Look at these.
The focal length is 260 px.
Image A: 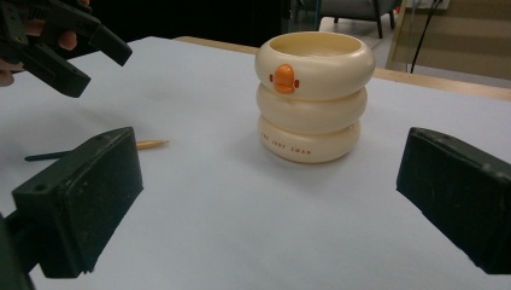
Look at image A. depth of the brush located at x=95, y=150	6.9 cm.
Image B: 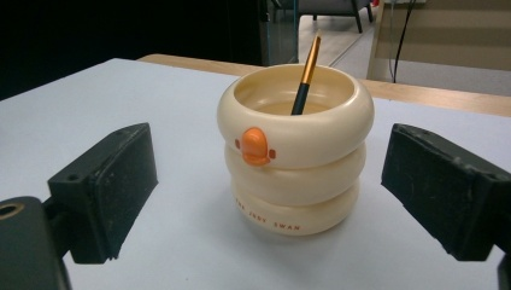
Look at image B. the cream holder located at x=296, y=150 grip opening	9.8 cm.
